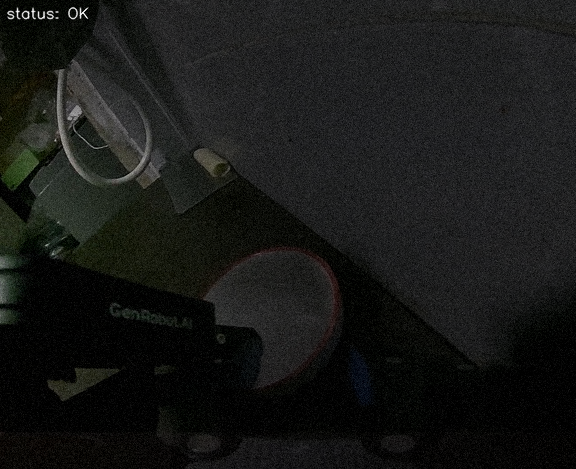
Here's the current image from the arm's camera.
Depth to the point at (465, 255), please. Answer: About 9.3 cm
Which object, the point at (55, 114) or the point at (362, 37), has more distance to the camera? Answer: The point at (55, 114)
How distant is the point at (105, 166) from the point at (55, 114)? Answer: About 94.4 cm
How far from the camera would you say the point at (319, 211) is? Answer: About 20.3 cm
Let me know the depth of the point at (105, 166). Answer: About 97.6 cm
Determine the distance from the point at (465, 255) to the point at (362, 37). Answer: About 7.0 cm
